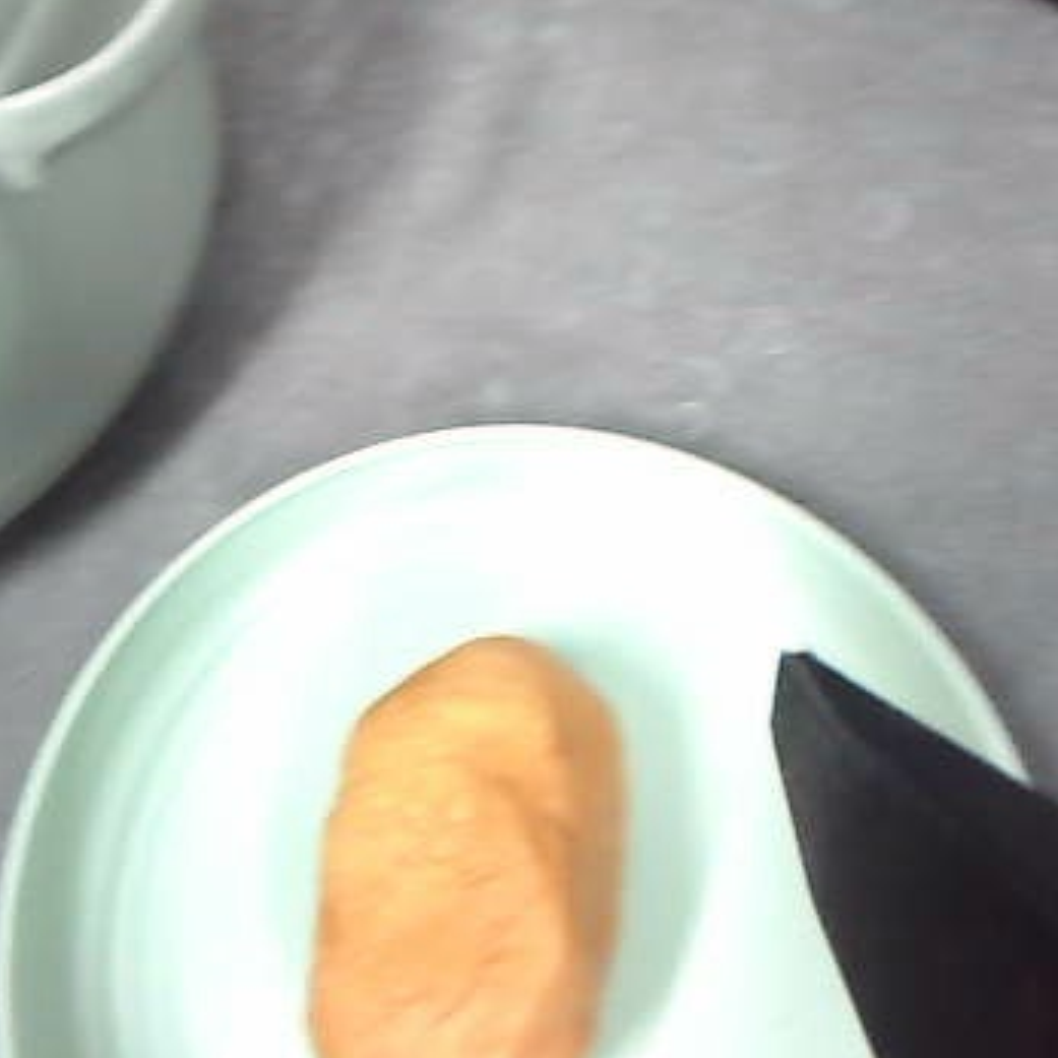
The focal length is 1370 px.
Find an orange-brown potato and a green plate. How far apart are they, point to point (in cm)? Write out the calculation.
Orange-brown potato: at (468, 913), depth ~ 23.1 cm
Green plate: at (157, 894), depth ~ 29.8 cm
Difference in the image plane ~ 6.5 cm
Depth difference = 29.8 - 23.1 = 6.7 cm
Straight-line distance = sqrt(difference in the image plane**2 + depth difference**2) = sqrt(6.5**2 + 6.7**2) = 9.3 cm
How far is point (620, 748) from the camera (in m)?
0.272
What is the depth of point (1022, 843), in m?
0.091
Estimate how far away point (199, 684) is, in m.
0.315
